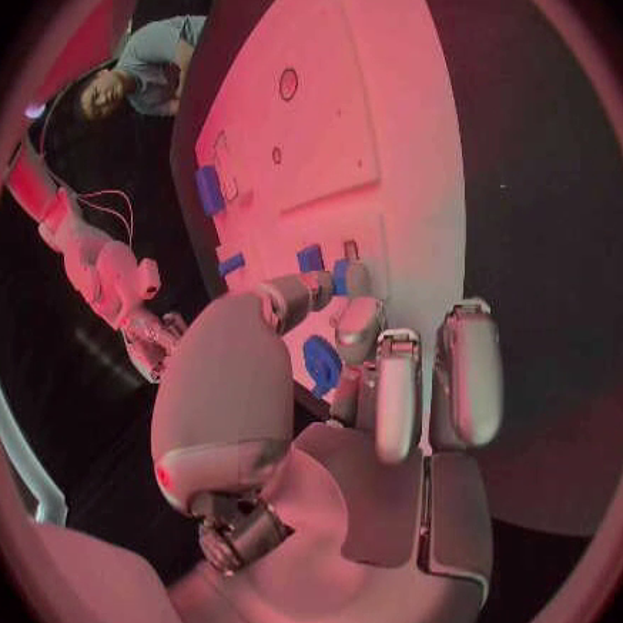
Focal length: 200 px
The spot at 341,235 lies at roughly 14.2 centimeters from the camera.
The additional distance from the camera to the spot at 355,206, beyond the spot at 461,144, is 5.9 centimeters.
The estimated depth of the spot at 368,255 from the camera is 13.2 centimeters.
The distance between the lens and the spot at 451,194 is 8.3 centimeters.
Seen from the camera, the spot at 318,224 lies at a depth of 15.4 centimeters.
